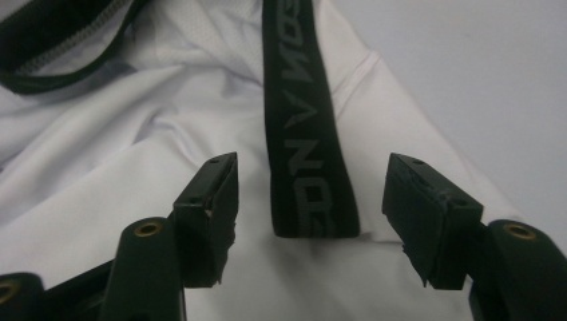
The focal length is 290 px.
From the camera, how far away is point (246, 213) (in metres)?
0.135

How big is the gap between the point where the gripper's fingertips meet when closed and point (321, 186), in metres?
0.015

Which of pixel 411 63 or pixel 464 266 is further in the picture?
pixel 411 63

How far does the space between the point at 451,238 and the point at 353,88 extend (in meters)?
0.110

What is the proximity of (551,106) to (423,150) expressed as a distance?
0.321 feet

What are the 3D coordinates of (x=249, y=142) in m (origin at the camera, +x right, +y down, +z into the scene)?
(-0.017, -0.009, 0.152)

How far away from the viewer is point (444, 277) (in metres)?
0.071

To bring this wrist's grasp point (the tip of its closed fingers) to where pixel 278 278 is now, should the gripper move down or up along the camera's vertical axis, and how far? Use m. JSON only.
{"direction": "down", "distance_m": 0.044}

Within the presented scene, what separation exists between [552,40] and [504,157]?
0.368 ft

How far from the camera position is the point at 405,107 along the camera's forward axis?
15.2 centimetres

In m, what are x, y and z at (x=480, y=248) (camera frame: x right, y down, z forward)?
(0.045, 0.020, 0.065)

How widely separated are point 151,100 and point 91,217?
68 millimetres

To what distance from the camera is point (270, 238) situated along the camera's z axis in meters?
0.131

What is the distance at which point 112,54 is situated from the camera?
165 millimetres

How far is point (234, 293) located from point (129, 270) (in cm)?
7.6

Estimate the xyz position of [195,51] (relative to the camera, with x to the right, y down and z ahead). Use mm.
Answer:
(-51, -63, 169)

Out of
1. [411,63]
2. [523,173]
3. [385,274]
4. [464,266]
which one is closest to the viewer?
[464,266]

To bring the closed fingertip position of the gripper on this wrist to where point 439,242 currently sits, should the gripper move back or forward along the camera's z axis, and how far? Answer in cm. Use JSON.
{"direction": "back", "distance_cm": 4.3}

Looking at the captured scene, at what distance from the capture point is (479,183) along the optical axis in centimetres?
13.4

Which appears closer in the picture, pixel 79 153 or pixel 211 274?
pixel 211 274

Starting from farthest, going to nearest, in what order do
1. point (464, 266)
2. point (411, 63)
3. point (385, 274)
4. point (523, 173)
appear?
point (411, 63), point (523, 173), point (385, 274), point (464, 266)

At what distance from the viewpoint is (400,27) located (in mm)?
204

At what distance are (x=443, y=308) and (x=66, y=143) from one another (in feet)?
0.618

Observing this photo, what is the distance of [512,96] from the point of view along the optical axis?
0.173 metres

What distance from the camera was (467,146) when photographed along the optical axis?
0.155 metres

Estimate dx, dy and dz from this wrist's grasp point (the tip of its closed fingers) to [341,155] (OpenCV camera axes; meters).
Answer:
(0.019, -0.009, 0.027)

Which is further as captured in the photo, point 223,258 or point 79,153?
point 79,153
